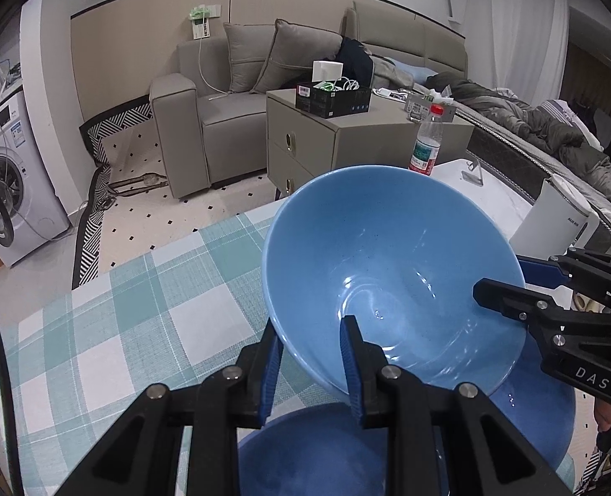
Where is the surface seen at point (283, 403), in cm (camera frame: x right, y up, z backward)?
(-2.1, -14.2, -20.3)

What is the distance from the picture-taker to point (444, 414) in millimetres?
58

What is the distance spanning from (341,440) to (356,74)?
56.94 inches

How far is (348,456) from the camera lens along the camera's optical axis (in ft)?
0.45

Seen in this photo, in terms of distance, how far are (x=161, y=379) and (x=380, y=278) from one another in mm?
231

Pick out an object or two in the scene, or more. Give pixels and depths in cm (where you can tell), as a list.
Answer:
- dark blue bowl [314,459]: 13.4 cm
- light blue bowl [377,251]: 19.7 cm
- grey cabinet [356,145]: 58.9 cm
- dark blue plate [536,417]
- sofa [214,104]: 109.0 cm
- white appliance [553,217]

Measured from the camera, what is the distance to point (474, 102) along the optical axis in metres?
1.18

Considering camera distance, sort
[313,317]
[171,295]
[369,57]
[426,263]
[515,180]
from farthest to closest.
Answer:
1. [369,57]
2. [515,180]
3. [171,295]
4. [426,263]
5. [313,317]

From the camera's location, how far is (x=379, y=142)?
24.34 inches

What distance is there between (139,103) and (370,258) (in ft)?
5.75

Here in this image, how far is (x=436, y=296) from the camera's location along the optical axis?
17.9 cm

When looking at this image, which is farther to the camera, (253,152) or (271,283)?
(253,152)

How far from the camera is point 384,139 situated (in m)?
0.62

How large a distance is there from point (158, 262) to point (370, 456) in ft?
1.06

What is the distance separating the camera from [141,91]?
3.761 feet

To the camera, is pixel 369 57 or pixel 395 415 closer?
pixel 395 415

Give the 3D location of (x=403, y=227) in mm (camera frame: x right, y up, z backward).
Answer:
(77, 17, -191)

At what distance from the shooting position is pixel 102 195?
1111 millimetres
